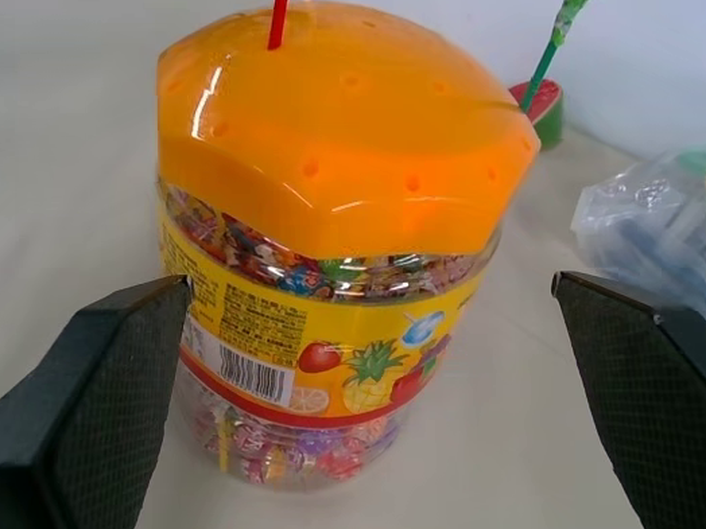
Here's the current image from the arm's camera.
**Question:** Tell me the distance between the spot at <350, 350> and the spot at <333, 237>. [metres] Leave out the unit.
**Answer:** 0.05

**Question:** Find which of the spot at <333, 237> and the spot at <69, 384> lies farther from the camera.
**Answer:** spot at <333, 237>

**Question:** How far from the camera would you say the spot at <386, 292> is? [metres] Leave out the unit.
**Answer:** 0.17

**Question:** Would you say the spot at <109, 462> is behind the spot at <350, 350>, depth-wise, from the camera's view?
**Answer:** No.

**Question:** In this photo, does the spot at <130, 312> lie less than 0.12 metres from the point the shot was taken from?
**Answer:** Yes.

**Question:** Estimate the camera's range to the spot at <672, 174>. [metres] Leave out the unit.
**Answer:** 0.42

